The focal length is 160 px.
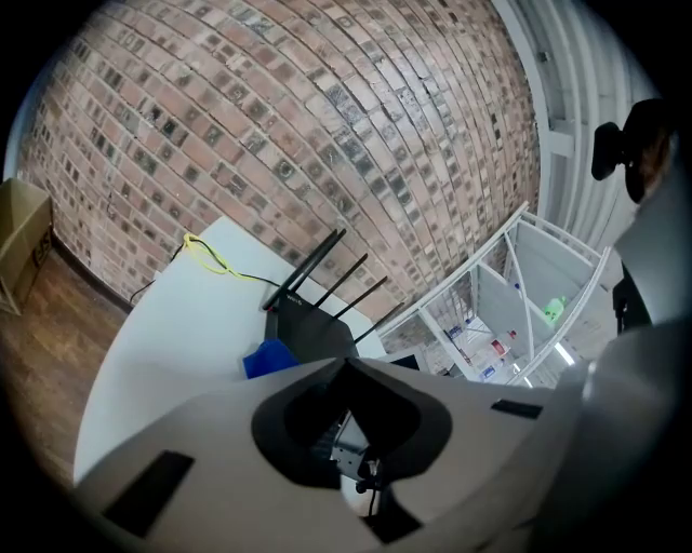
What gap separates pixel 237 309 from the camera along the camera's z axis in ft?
0.868

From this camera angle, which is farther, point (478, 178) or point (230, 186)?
point (478, 178)

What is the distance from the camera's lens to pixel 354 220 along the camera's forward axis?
0.545 metres

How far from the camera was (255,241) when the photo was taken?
47.4 centimetres

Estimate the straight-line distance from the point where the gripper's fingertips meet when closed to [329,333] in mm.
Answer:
290

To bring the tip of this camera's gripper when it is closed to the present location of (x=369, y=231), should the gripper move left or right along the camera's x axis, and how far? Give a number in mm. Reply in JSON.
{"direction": "right", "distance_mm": 82}

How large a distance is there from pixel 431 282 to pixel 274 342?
90.5 centimetres

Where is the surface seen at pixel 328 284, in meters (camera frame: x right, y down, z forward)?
(-0.070, 0.049, 0.675)

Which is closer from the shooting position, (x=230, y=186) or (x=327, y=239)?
(x=327, y=239)

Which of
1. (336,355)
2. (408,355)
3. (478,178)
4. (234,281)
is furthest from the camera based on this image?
(478,178)

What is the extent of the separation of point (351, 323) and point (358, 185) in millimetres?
520

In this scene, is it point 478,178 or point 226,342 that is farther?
point 478,178

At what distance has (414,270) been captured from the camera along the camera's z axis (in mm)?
777

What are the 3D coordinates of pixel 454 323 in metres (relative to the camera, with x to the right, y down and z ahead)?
(1.086, 0.503, 1.396)

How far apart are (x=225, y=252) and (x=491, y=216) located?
4.017ft

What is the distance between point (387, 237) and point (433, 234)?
24.3 centimetres

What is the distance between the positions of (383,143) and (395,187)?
0.152 metres

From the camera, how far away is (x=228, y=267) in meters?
0.301

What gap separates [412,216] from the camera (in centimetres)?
59.7

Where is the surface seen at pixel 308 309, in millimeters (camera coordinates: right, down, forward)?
(-86, 88, 380)

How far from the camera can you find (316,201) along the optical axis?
47.4cm

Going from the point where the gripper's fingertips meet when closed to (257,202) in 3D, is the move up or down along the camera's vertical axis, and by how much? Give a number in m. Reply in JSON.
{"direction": "up", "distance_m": 0.261}

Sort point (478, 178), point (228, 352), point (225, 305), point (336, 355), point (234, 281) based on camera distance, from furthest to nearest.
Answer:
point (478, 178) > point (336, 355) > point (234, 281) > point (225, 305) > point (228, 352)

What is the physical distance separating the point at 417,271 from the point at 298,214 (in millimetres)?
626

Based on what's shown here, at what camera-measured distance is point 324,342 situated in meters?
0.339

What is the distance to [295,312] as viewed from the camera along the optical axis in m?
0.330

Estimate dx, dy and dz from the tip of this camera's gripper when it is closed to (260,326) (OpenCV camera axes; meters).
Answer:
(-0.170, 0.050, 0.173)
